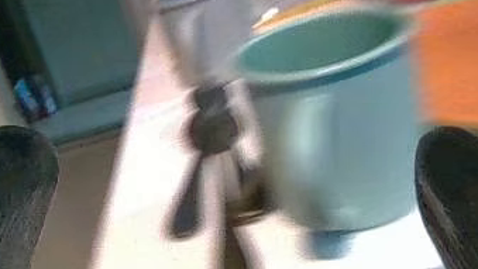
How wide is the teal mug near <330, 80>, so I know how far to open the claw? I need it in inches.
2.7 in

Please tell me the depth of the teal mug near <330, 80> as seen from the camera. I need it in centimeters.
22.7 cm

